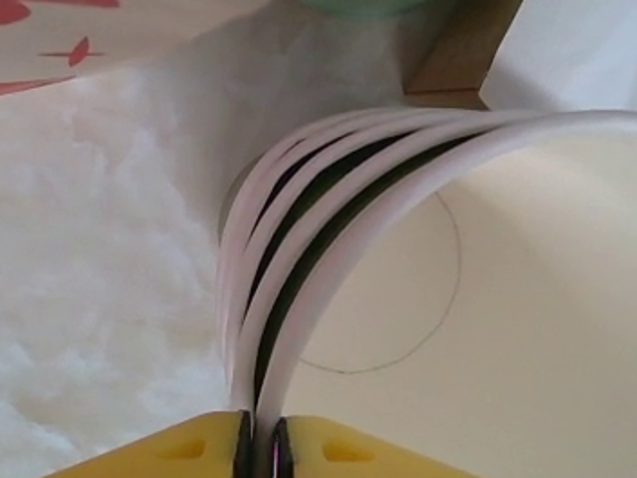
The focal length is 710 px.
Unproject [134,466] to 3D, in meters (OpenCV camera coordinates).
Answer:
(-0.019, 0.024, 0.075)

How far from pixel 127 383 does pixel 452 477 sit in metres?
0.205

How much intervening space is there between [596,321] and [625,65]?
15.1 centimetres

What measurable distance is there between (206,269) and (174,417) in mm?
58

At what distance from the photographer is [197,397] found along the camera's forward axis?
26.8 cm

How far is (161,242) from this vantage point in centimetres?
25.5

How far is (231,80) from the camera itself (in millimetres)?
251

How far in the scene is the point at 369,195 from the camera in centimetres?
9.5

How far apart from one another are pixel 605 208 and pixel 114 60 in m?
0.162

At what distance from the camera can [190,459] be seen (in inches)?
3.08

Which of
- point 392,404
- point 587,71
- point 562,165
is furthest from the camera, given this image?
point 587,71

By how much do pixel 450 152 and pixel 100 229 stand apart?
18.5 cm

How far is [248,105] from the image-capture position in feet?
0.833

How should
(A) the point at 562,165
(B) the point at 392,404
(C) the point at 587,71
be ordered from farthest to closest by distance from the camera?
(C) the point at 587,71 → (B) the point at 392,404 → (A) the point at 562,165

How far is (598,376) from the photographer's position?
14.6 cm

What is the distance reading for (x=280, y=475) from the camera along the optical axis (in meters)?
0.085

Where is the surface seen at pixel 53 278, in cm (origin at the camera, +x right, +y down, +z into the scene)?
(-9.5, 1.4, 24.9)

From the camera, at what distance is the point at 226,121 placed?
25.3 centimetres

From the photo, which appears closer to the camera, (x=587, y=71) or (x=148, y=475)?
(x=148, y=475)

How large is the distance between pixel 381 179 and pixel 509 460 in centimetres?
8.4

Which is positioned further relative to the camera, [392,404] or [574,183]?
[392,404]

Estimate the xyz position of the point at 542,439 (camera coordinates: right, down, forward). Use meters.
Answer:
(0.045, 0.040, 0.151)

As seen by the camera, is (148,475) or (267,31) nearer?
(148,475)
